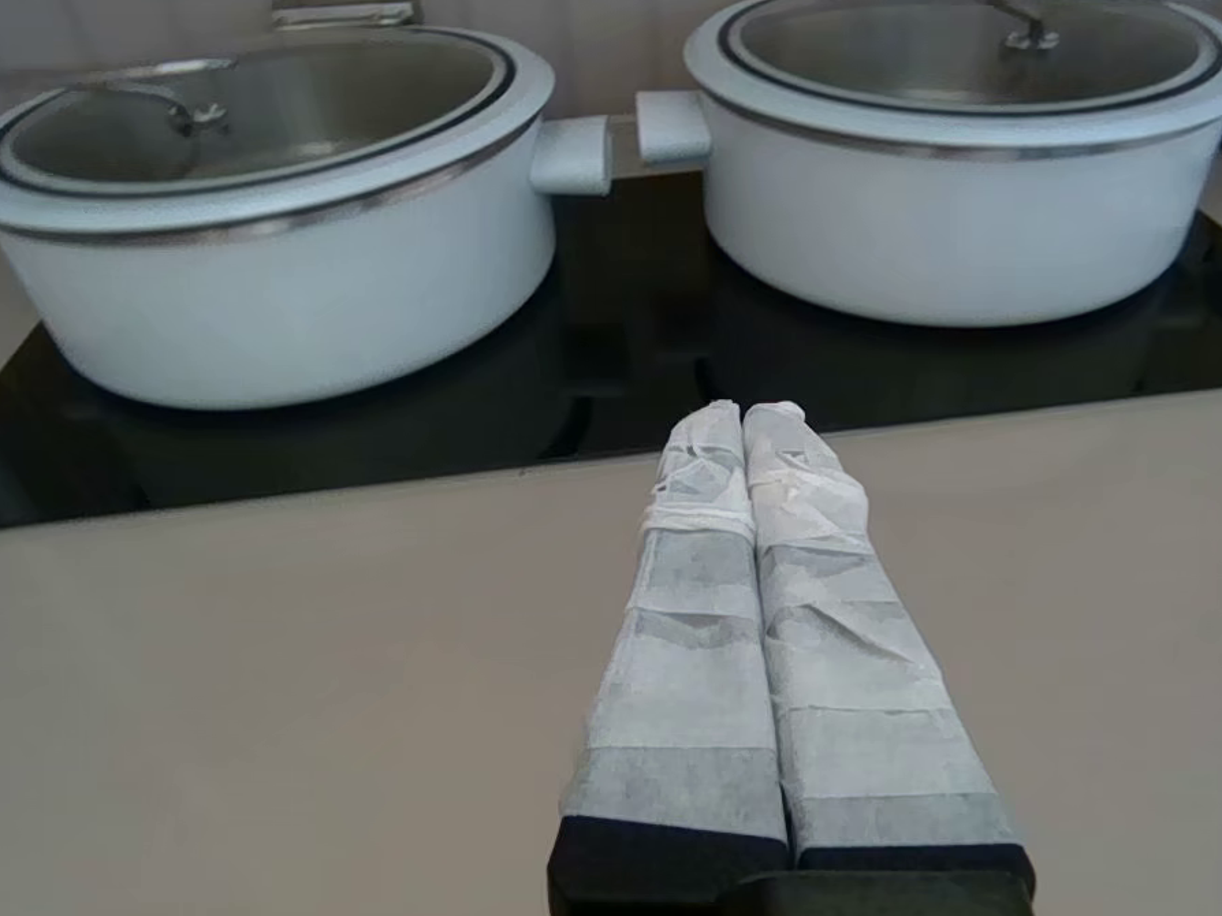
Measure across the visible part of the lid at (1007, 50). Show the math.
True span ≈ 28.2 cm
Edge pixels: (722, 36), (1217, 62)
Apparent span = sqrt((1217 - 722)^2 + (62 - 36)^2) = 496 px
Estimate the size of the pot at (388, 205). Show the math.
True span ≈ 32.1 cm
Edge pixels: (15, 270), (609, 168)
Apparent span = sqrt((609 - 15)^2 + (270 - 168)^2) = 603 px
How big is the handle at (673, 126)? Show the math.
True span ≈ 4.3 cm
Edge pixels: (637, 129), (706, 124)
Apparent span = sqrt((706 - 637)^2 + (129 - 124)^2) = 69 px
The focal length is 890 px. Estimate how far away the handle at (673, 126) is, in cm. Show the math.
Depth = focal length * true span / apparent span = 890 * 4.3 / 69 = 55.5 cm
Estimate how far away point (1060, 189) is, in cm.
46.0
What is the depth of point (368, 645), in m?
0.375
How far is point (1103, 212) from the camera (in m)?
0.478
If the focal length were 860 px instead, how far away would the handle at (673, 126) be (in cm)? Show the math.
Depth = focal length * true span / apparent span = 860 * 4.3 / 69 = 53.6 cm
